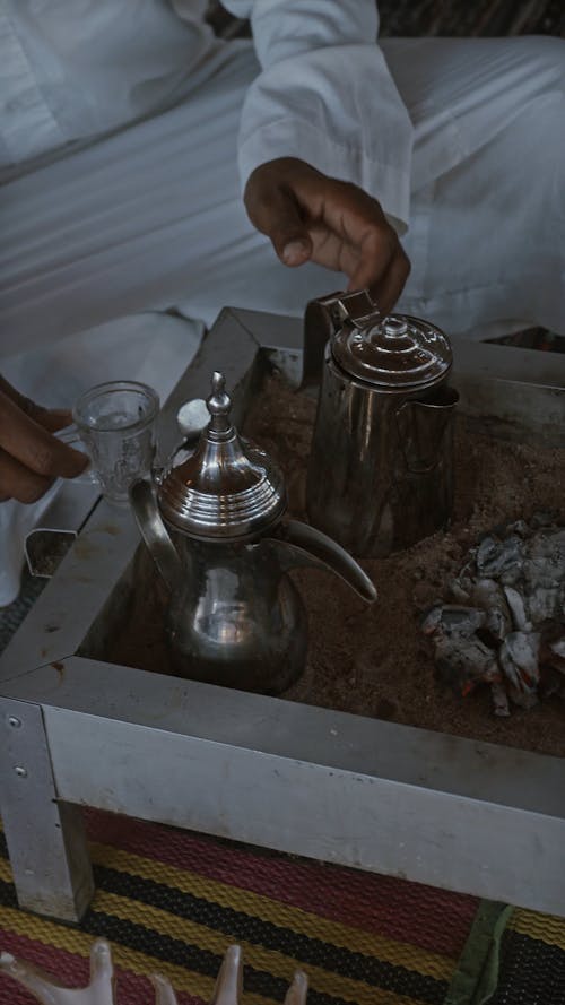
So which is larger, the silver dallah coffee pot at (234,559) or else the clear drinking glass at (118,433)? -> silver dallah coffee pot
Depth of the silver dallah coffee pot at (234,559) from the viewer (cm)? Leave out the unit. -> 101.4
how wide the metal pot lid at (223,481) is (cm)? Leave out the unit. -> 10.3
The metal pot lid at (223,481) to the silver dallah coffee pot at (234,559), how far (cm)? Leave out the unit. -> 5.6
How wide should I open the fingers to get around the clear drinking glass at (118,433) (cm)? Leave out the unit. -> 5.8
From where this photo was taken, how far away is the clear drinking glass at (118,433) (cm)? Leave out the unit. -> 119.3
